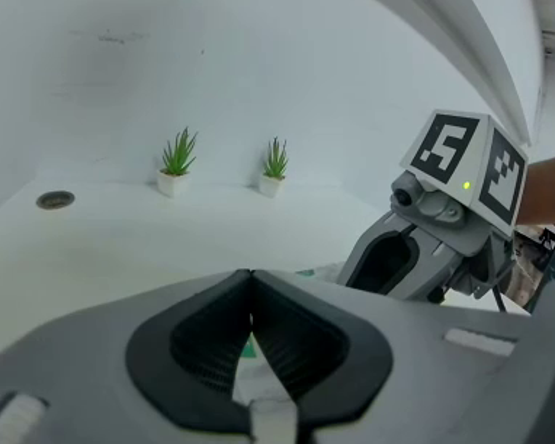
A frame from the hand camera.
farther from viewpoint the spot at pixel (374, 131) vs the spot at pixel (411, 290) = the spot at pixel (374, 131)
closer to camera (the spot at pixel (180, 198) vs the spot at pixel (74, 267)) = the spot at pixel (74, 267)
the spot at pixel (172, 26) range from camera = 26.5 cm
the spot at pixel (236, 135) to the spot at pixel (374, 131) straight line = 44.6 cm
3D distance between the spot at pixel (411, 290) and the spot at pixel (147, 26) = 51.8 cm
measured depth of the spot at pixel (236, 135) = 43.9 cm
lens-to-spot at pixel (147, 26) distance = 24.6 cm
